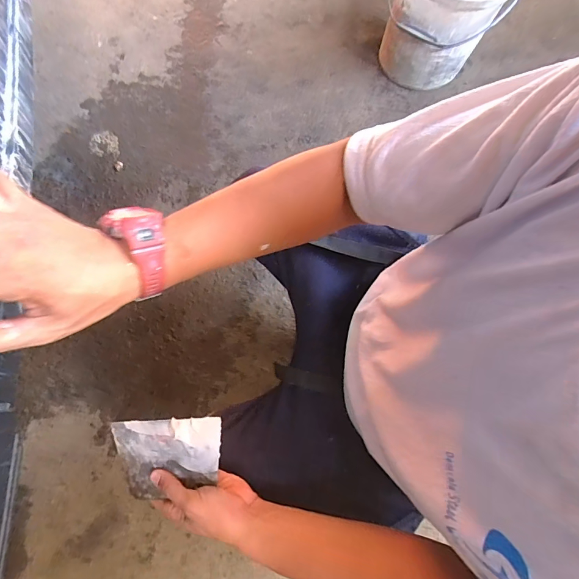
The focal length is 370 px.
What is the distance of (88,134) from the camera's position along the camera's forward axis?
3.340ft

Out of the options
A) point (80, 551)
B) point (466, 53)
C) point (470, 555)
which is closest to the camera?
point (470, 555)

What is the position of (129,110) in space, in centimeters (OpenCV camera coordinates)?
(-49.7, -55.4, 105.4)

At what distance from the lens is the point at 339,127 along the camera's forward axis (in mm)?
1070

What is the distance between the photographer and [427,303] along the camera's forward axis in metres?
0.377

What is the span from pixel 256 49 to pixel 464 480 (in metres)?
1.248

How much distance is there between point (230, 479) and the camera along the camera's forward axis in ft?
1.609

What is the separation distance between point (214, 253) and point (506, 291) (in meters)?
0.232

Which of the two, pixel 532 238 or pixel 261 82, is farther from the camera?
pixel 261 82

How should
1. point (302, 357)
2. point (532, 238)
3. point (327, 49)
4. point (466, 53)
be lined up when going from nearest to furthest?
point (532, 238), point (302, 357), point (466, 53), point (327, 49)

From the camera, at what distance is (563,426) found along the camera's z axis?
0.751 feet

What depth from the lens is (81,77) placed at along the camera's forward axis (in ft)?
3.580

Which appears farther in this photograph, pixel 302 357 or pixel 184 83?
pixel 184 83

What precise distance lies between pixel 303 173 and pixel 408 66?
970mm

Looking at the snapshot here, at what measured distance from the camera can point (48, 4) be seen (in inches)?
43.38

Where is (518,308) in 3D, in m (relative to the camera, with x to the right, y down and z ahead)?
(0.152, 0.012, 0.263)

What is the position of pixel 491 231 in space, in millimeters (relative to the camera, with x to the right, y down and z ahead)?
(145, -43, 280)

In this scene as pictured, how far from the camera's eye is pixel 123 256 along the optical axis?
292mm

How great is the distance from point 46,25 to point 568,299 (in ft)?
5.158

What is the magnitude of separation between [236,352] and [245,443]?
0.386 m

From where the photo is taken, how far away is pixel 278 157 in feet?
3.393

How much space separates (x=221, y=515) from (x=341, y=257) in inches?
15.12
